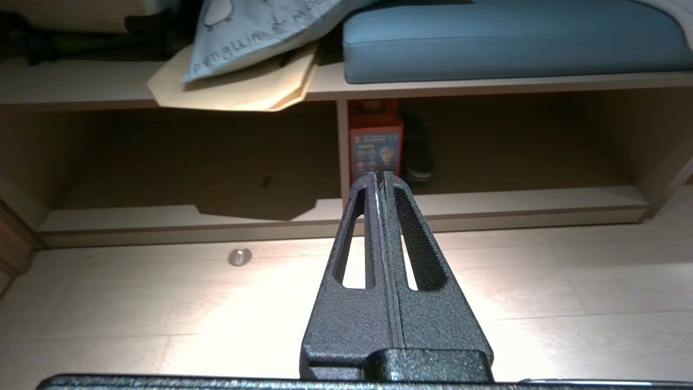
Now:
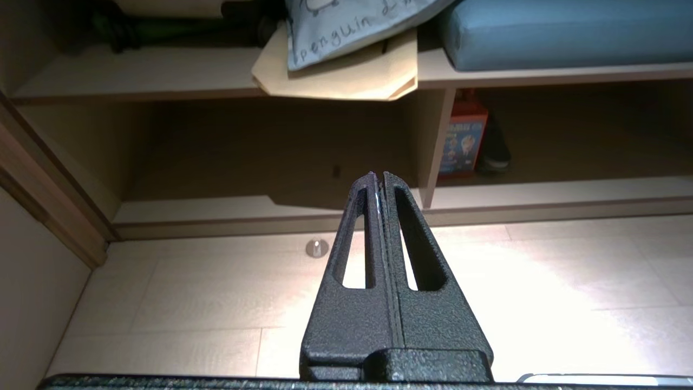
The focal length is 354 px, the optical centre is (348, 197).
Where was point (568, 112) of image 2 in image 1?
[503, 125]
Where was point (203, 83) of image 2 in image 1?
[103, 95]
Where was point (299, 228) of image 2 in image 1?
[223, 237]
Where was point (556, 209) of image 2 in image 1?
[477, 220]
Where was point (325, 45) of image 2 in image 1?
[217, 59]
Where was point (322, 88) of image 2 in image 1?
[210, 100]
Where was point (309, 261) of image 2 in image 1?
[230, 269]
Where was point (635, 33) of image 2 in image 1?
[513, 49]
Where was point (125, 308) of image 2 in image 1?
[40, 315]
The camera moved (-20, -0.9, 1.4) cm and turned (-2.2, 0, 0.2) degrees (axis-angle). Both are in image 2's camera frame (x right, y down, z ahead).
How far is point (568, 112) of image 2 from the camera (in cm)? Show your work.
Same point in image 1: (503, 125)
Lens distortion: small
Corrected for the turn = (503, 125) rotated by (2.2, 0, -0.2) degrees = (504, 110)
Disparity in x = 504 - 568 = -64 px
Pixels from centre = 504 - 348 = 156 px
Depth = (focal length * move right - pixels from centre * move ahead) / disparity = (354 * (-20) - 156 * 1.4) / (-64) = (-7080 - 218.4) / (-64) = -7298.4 / (-64) = 114.0 cm
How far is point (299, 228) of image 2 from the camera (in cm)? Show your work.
Same point in image 1: (223, 237)
Lens distortion: small
Corrected for the turn = (223, 237) rotated by (2.2, 0, -0.2) degrees = (224, 224)
Disparity in x = 224 - 299 = -75 px
Pixels from centre = 224 - 348 = -124 px
Depth = (focal length * move right - pixels from centre * move ahead) / disparity = (354 * (-20) - (-124) * 1.4) / (-75) = (-7080 - (-173.6)) / (-75) = -6906.4 / (-75) = 92.1 cm
